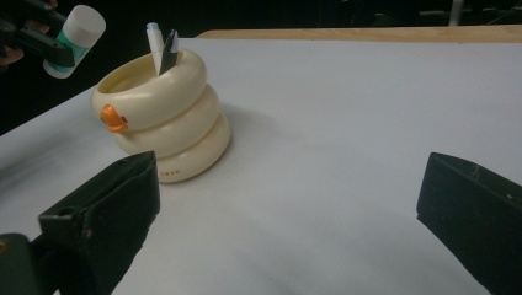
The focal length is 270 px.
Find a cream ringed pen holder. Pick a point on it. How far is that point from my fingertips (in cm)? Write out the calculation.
Where the fingertips would meet: at (281, 162), depth ≈ 11.2 cm
Cream ringed pen holder: at (160, 113), depth ≈ 20.4 cm
Ahead = object depth − fingertip depth = 20.4 − 11.2 = 9.2 cm
Right of the fingertips ≈ -8.5 cm
Down from the fingertips ≈ -3.2 cm
Straight-line distance = √(ahead² + right² + down²) = √(9.2² + (-8.5)² + (-3.2)²) = 12.9 cm
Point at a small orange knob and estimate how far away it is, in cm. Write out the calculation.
Location: (115, 121)
Edges: (102, 109), (123, 131)
Size in pixels = √((123 − 102)² + (131 − 109)²) = 30 px
Real size ≈ 2.2 cm
Depth = focal length × real size ÷ size in pixels = 270 × 2.2 ÷ 30 = 19.8 cm
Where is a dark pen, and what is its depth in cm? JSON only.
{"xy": [169, 58], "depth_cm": 20.8}
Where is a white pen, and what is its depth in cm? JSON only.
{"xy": [154, 36], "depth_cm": 24.3}
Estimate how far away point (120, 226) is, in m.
0.065
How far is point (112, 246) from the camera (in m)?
0.063
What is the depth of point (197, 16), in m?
0.916
